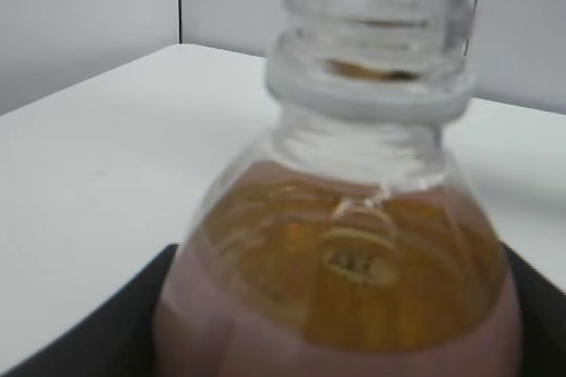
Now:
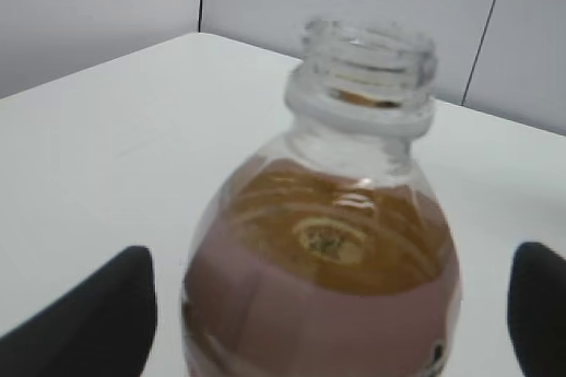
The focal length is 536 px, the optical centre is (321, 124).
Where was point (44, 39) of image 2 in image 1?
[11, 64]
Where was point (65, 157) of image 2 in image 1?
[27, 184]
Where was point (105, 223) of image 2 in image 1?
[67, 251]
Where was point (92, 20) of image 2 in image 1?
[61, 40]
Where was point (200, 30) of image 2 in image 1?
[180, 42]
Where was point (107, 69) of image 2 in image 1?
[79, 89]
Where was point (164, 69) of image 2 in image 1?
[140, 84]
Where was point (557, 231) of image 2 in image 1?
[565, 216]
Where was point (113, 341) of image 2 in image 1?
on the gripper
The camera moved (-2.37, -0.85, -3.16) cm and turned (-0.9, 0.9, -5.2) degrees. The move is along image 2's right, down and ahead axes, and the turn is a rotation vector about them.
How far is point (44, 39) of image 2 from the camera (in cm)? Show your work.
In image 1: (11, 64)
Lens distortion: small
With the camera's turn undone = (11, 64) rotated by (0.9, -0.9, 5.2) degrees = (6, 26)
Parallax in x = 6 - 44 = -38 px
Pixels from centre = 6 - 321 = -315 px
Depth = (focal length * move right - pixels from centre * move ahead) / parallax = (536 * (-2.37) - (-315) * (-3.16)) / (-38) = (-1270.32 - 995.4) / (-38) = -2265.72 / (-38) = 59.6 cm
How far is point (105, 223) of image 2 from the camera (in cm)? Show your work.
In image 1: (67, 251)
Lens distortion: small
With the camera's turn undone = (67, 251) rotated by (0.9, -0.9, 5.2) degrees = (47, 219)
Parallax in x = 47 - 105 = -58 px
Pixels from centre = 47 - 321 = -274 px
Depth = (focal length * move right - pixels from centre * move ahead) / parallax = (536 * (-2.37) - (-274) * (-3.16)) / (-58) = (-1270.32 - 865.84) / (-58) = -2136.16 / (-58) = 36.8 cm
